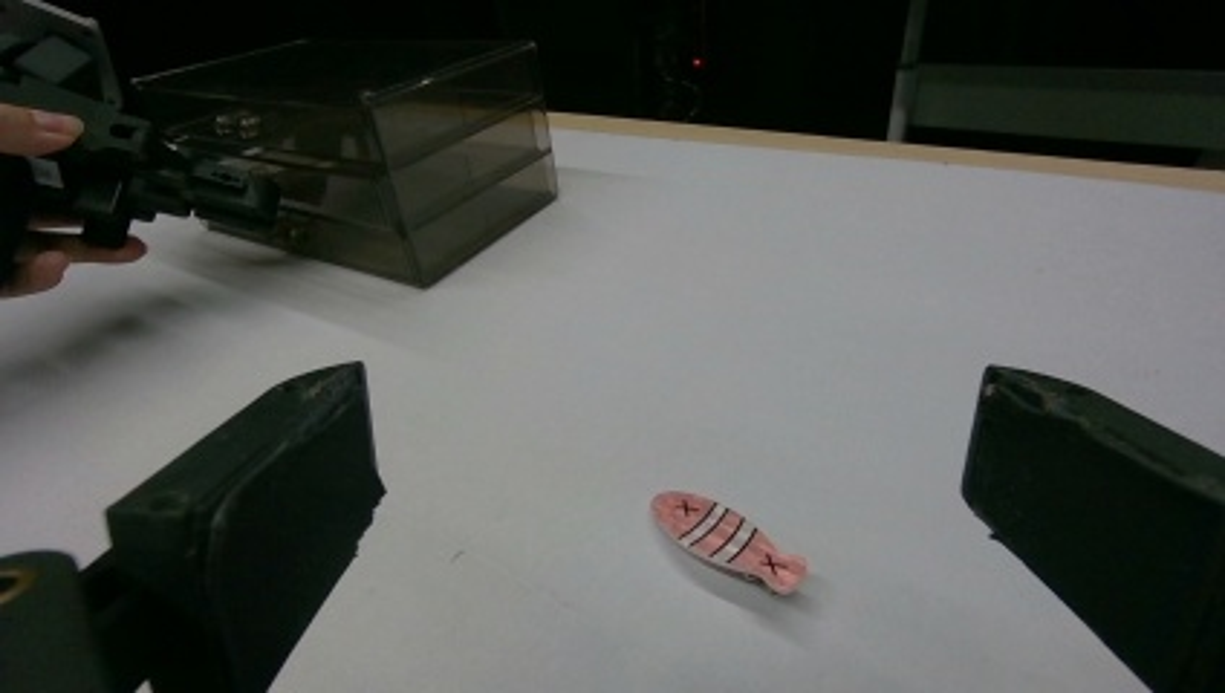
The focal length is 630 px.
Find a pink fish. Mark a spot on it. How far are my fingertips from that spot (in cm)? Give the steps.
Where the fingertips would meet: pixel (661, 382), depth ~ 11.2 cm
Pink fish: pixel (729, 538), depth ~ 19.1 cm
Ahead = object depth - fingertip depth = 19.1 - 11.2 = 7.9 cm
Right of the fingertips ~ 2.7 cm
Down from the fingertips ~ 5.2 cm
Distance = sqrt(ahead**2 + right**2 + down**2) = sqrt(7.9**2 + 2.7**2 + 5.2**2) = 9.8 cm
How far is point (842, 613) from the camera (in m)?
0.174
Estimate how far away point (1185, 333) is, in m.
0.249
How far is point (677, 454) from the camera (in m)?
0.229
